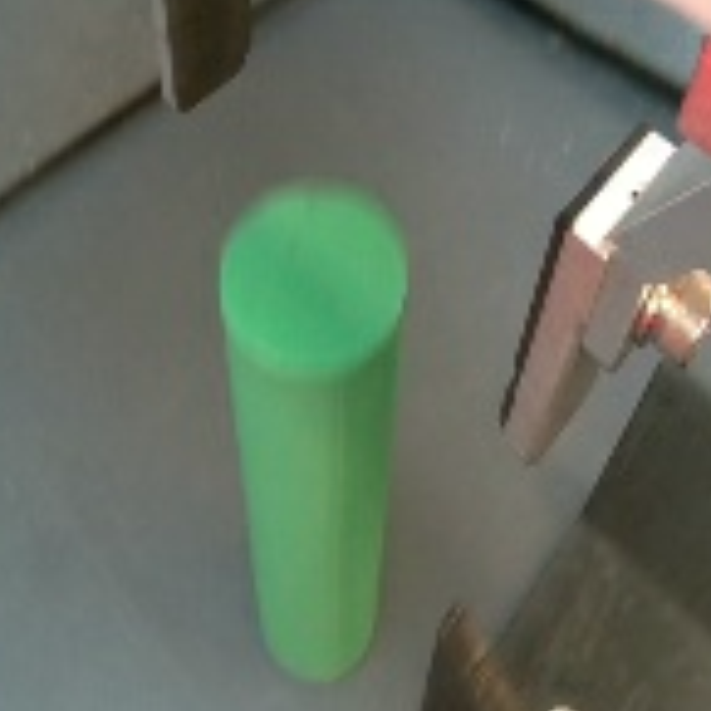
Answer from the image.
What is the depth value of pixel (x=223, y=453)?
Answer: approximately 233 mm
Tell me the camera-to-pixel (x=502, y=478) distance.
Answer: approximately 232 mm
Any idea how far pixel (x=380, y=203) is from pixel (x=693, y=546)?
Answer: approximately 139 mm
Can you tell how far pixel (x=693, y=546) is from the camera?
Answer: approximately 205 mm
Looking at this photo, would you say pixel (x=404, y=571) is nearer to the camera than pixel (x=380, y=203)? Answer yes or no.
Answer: yes
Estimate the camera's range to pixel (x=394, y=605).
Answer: approximately 212 mm
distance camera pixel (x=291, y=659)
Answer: approximately 197 mm
